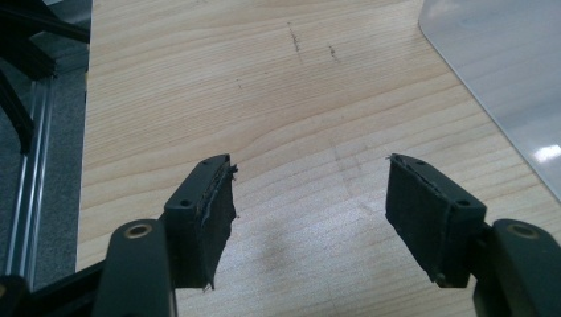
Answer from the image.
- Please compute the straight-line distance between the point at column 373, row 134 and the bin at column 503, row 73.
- ~8.2 cm
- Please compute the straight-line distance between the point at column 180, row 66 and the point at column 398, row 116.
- ~14.6 cm
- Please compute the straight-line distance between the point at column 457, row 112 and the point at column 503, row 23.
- ~7.5 cm
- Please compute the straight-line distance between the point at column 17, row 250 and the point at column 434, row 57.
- ~110.5 cm
